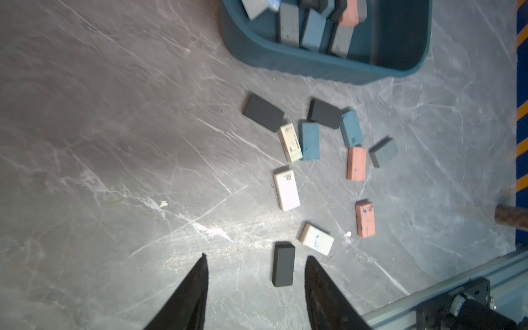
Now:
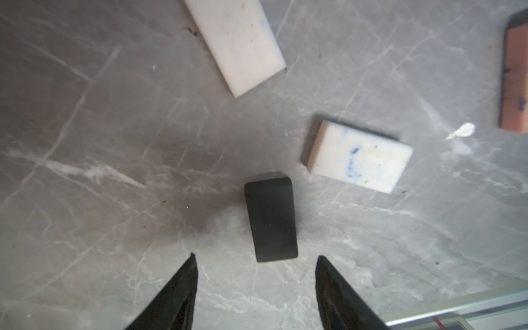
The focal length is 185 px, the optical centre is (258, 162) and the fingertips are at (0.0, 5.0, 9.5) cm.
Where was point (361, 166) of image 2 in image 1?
[318, 243]
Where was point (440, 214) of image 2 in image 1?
[343, 268]
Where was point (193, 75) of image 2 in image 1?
[268, 199]
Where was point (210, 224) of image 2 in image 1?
[254, 265]
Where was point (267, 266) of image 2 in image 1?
[274, 293]
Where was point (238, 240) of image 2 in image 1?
[265, 276]
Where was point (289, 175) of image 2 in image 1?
[292, 243]
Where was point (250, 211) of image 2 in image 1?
[275, 259]
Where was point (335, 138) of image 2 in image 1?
[311, 231]
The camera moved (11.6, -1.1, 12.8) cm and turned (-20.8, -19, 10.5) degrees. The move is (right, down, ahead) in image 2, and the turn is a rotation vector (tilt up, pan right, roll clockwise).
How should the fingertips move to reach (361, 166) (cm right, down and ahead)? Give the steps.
In image 1: (318, 243)
Lens distortion: small, but non-square pixels can throw off triangulation
Depth by eye ~ 8.9 cm
Right of the camera = (x - centre x) * depth / focal length = (361 - 258) * 8.9 / 185 = 5.0 cm
Down from the camera = (y - centre y) * depth / focal length = (166 - 162) * 8.9 / 185 = 0.2 cm
From the fingertips = (right, down, depth) - fingertips = (5.0, 0.2, 8.9) - (0.0, 5.0, 9.5) = (5.0, -4.8, -0.6) cm
Would closing now pinch that exact spot? no
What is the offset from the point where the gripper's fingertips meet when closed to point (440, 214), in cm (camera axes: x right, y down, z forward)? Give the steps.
In image 1: (343, 268)
Lens distortion: small, but non-square pixels can throw off triangulation
Depth by eye ~ 11.1 cm
Right of the camera ~ 11.0 cm
Down from the camera ~ 2.9 cm
From the fingertips = (right, down, depth) - fingertips = (11.0, 2.9, 11.1) - (0.0, 5.0, 9.5) = (11.0, -2.1, 1.6) cm
Would closing now pinch that exact spot? no
